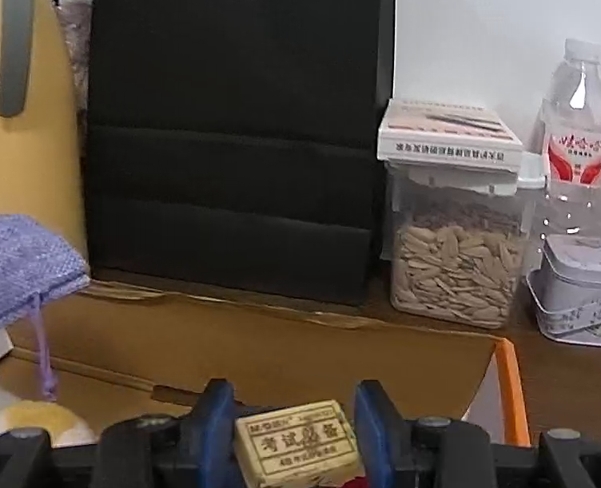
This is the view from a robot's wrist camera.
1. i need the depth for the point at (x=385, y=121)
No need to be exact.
41cm
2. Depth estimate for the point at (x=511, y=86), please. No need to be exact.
50cm
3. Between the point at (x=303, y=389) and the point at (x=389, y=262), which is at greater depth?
the point at (x=389, y=262)
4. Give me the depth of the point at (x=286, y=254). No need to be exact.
47cm
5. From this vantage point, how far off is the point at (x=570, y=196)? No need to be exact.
46cm
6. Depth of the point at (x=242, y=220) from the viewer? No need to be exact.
47cm
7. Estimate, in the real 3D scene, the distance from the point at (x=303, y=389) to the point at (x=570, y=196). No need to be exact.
29cm
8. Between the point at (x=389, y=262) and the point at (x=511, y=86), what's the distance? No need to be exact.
19cm
